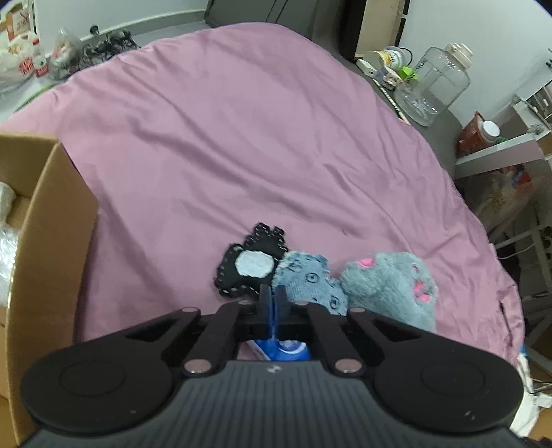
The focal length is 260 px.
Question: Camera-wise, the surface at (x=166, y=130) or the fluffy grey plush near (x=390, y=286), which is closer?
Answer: fluffy grey plush near (x=390, y=286)

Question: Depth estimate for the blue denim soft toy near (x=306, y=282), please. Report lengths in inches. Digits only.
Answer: 6.6

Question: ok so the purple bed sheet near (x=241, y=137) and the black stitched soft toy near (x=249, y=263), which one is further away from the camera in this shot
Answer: purple bed sheet

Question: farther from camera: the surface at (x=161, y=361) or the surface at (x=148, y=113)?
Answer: surface at (x=148, y=113)

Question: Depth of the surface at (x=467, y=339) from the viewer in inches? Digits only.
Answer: 9.5

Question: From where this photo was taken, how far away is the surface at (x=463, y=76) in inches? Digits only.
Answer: 13.6

